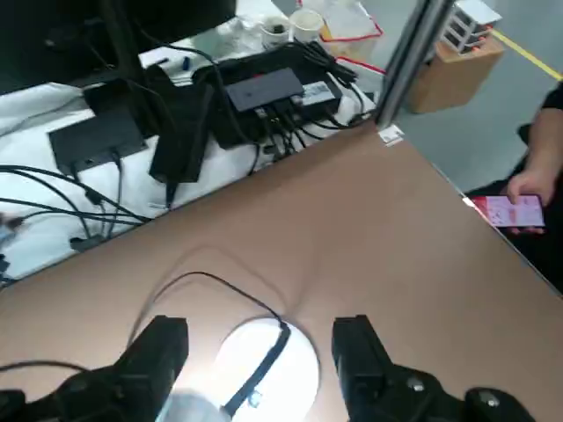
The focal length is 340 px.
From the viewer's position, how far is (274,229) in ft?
1.863

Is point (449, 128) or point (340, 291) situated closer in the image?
point (340, 291)

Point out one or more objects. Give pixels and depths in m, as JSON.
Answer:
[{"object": "phone", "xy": [509, 211], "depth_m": 0.646}]

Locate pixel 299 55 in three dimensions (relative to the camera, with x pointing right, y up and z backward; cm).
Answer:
(3.2, 33.5, -71.3)

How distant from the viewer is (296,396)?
444mm

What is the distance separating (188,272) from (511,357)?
1.623 ft

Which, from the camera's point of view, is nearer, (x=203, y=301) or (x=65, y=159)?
(x=203, y=301)

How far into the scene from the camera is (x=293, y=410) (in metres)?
0.437

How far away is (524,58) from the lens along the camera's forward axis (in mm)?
2291

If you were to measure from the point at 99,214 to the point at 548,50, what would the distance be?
3.024 metres

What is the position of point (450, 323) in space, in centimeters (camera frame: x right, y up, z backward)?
(25.2, -16.6, -51.2)

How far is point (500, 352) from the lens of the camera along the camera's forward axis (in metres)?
0.496

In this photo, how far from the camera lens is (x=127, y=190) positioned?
59.6 centimetres

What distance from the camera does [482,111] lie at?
1.991m

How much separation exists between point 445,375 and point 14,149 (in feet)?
2.673

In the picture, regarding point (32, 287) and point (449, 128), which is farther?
point (449, 128)

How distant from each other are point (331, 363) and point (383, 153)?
0.403 m

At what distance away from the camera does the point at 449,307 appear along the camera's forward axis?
52.4 cm
